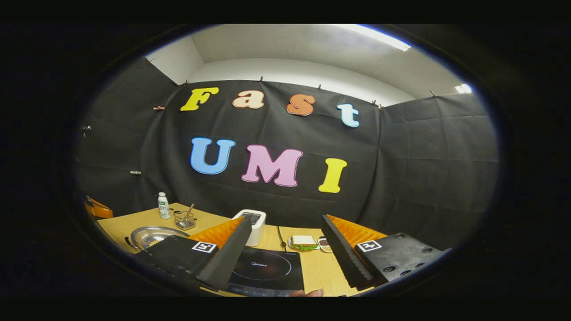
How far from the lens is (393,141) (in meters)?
0.688

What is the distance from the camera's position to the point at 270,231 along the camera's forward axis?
638 millimetres

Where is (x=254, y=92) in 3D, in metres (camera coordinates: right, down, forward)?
(-0.226, -0.633, 0.779)

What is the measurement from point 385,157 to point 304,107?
2.297ft

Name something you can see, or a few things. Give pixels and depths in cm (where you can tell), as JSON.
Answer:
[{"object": "cooktop", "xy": [265, 269], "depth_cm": 30.7}, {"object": "pot", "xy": [154, 235]}]

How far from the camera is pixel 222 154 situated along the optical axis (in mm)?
784

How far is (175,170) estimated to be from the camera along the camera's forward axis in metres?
0.756

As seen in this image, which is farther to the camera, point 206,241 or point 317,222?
point 317,222

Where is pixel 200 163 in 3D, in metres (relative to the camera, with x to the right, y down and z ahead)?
(-0.585, -0.061, 0.779)

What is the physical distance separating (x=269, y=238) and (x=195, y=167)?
70.6 centimetres

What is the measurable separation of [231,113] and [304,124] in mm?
498

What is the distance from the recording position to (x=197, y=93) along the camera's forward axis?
702mm

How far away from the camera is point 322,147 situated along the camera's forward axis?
807 mm

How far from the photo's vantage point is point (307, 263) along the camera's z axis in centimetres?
38.1

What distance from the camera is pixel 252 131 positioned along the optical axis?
0.789m

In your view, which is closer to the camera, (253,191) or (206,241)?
(206,241)

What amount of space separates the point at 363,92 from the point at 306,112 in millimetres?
644
